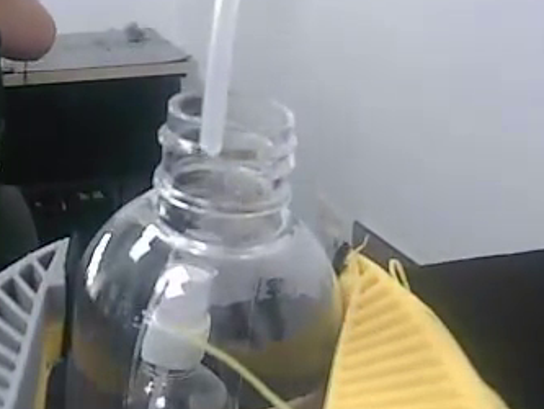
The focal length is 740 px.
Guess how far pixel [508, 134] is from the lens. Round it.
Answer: 1.1 m or so.
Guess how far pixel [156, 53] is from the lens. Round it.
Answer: 1.7 m or so.
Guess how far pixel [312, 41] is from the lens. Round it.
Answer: 1.5 m or so.
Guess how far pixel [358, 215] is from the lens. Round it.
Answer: 1.4 m or so.
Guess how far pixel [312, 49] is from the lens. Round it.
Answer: 1.5 m or so.
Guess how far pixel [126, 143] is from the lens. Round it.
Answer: 1.7 m or so.
